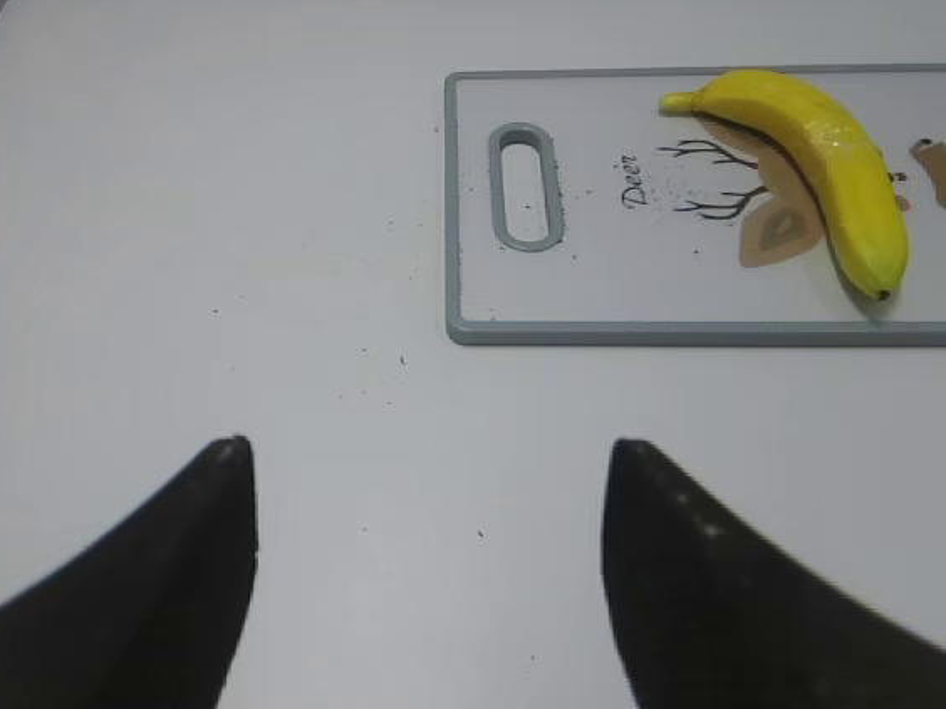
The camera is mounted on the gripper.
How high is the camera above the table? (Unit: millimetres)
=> 345 mm.
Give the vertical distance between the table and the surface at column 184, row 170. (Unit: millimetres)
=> 0 mm.
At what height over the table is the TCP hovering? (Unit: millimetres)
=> 233 mm.
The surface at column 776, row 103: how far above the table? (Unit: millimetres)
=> 34 mm.
